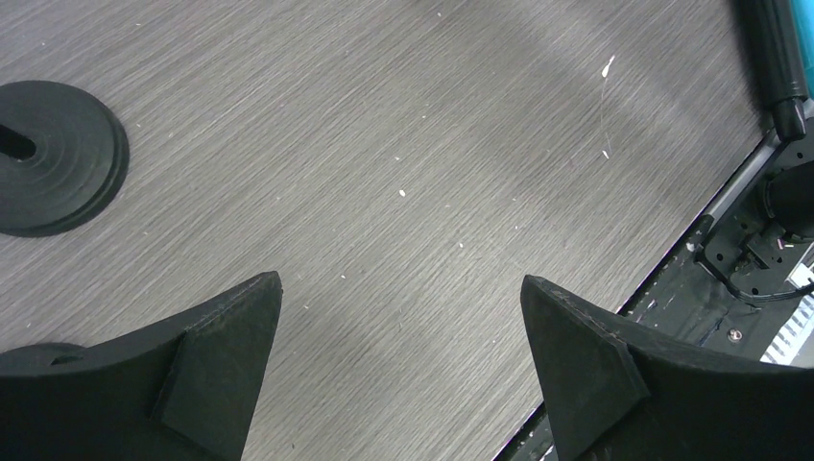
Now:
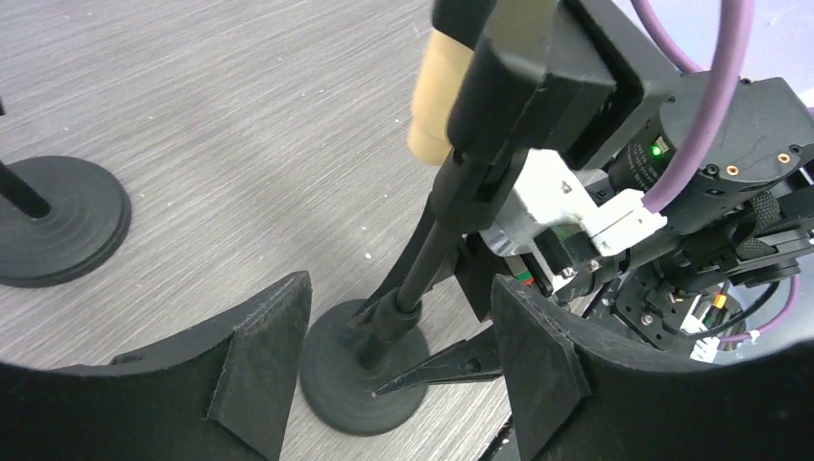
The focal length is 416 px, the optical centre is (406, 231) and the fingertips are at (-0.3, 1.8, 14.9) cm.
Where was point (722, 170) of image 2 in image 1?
out of view
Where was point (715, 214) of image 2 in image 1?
out of view
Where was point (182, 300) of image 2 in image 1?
[194, 249]
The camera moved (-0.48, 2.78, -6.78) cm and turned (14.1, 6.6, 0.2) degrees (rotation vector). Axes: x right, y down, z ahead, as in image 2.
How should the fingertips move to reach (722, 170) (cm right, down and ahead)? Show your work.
Same point in image 1: out of view, so can't triangulate
Depth by eye ≈ 15.9 cm
Right of the camera = (x − centre x) × depth ÷ focal length = (722 − 406) × 15.9 ÷ 416 = 12.1 cm
Down from the camera = (y − centre y) × depth ÷ focal length = (170 − 231) × 15.9 ÷ 416 = -2.3 cm
From the fingertips = (right, down, depth) − fingertips = (12.1, -2.3, 15.9) − (-0.3, 1.8, 14.9) = (12.4, -4.1, 1.0) cm
Between the fingers? no
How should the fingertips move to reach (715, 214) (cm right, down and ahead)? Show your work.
Same point in image 1: out of view, so can't triangulate
Depth by eye ≈ 18.4 cm
Right of the camera = (x − centre x) × depth ÷ focal length = (715 − 406) × 18.4 ÷ 416 = 13.7 cm
Down from the camera = (y − centre y) × depth ÷ focal length = (214 − 231) × 18.4 ÷ 416 = -0.8 cm
From the fingertips = (right, down, depth) − fingertips = (13.7, -0.8, 18.4) − (-0.3, 1.8, 14.9) = (14.0, -2.6, 3.5) cm
Between the fingers? no
